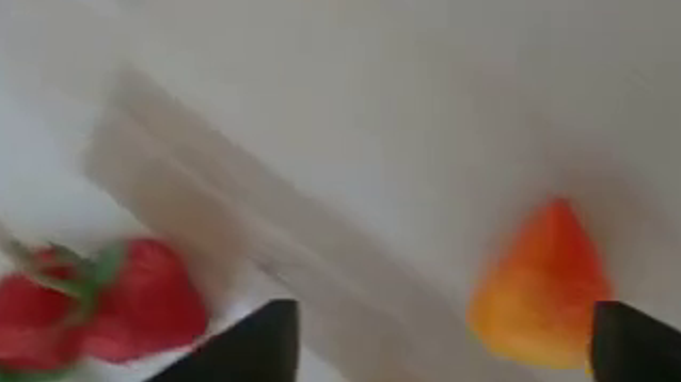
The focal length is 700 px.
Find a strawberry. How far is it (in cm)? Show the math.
Location: (150, 312)
Endpoints: (121, 244), (152, 353)
Span in the image = sqrt((152 - 121)^2 + (353 - 244)^2) = 113 px
Real span: about 2.9 cm
Distance from the camera = focal length * real span / span in the image = 700 * 2.9 / 113 = 18.0 cm
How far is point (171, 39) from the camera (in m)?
0.165
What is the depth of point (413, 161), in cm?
15.9
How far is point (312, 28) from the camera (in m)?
0.153
